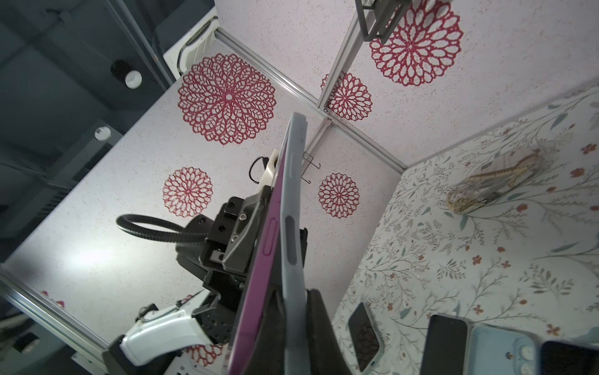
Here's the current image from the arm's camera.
Operator: Looking at this photo, what's the depth of the spot at pixel [50, 54]? Roughly is fine.
Robot: 191cm
Operator: What's the camera depth reading for the spot at pixel [115, 250]? Roughly is fine.
Robot: 67cm
Operator: Is the spot at pixel [486, 236] more in the foreground than the spot at pixel [403, 145]?
Robot: Yes
Operator: Which is farther out, the spot at pixel [446, 325] or the spot at pixel [110, 311]?
Robot: The spot at pixel [110, 311]
Operator: Find the distance between the spot at pixel [106, 188] and the camera. Roughly is fine.
Robot: 71cm
